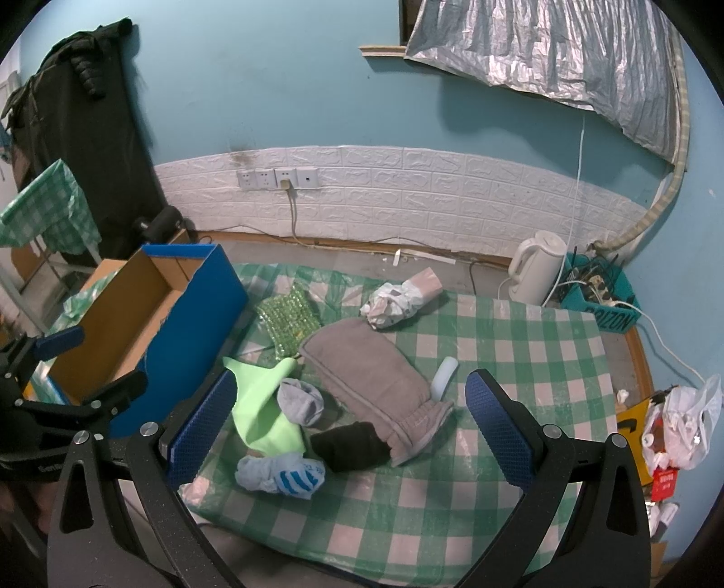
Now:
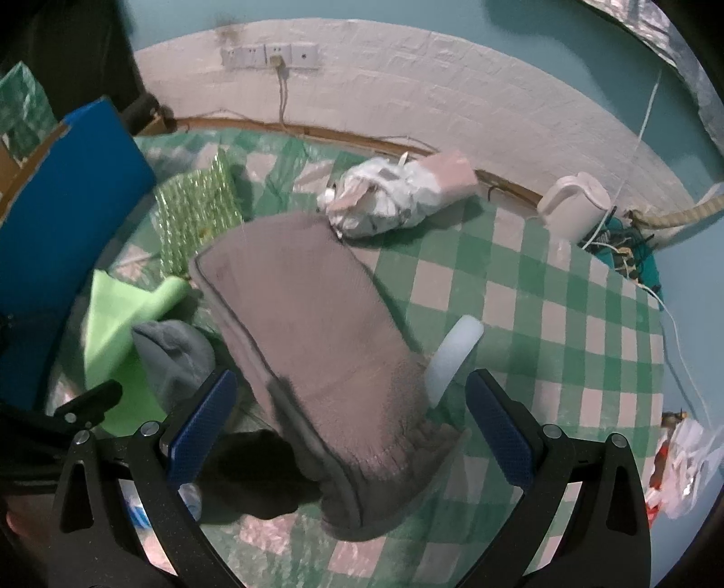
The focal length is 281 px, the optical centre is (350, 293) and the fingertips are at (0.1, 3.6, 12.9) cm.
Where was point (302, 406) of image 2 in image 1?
[375, 402]
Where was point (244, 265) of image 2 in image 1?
[331, 347]
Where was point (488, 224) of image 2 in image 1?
[454, 305]
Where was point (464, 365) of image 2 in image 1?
[450, 382]
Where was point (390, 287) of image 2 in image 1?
[405, 350]
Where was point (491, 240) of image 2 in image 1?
[457, 314]
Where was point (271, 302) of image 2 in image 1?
[351, 362]
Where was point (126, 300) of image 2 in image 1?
[254, 373]
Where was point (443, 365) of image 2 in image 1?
[438, 382]
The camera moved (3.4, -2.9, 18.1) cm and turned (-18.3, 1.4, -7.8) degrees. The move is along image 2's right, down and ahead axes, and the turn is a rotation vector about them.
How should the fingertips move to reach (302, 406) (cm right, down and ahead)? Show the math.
In image 1: (375, 402)
Lens distortion: too large to triangulate
Depth by eye ~ 12.4 cm
Right of the camera ~ -2.3 cm
Down from the camera ~ 5.4 cm
Offset = (right, down, depth) - fingertips = (-2.3, 5.4, 12.4) - (0.1, 3.6, 12.9) = (-2.4, 1.8, -0.5) cm
Between the fingers? maybe
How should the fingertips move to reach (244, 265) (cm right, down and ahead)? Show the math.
In image 1: (331, 347)
Lens distortion: too large to triangulate
Depth by eye ~ 16.7 cm
Right of the camera ~ -6.7 cm
Down from the camera ~ -1.7 cm
Offset = (right, down, depth) - fingertips = (-6.7, -1.7, 16.7) - (0.1, 3.6, 12.9) = (-6.8, -5.3, 3.8) cm
Between the fingers? no
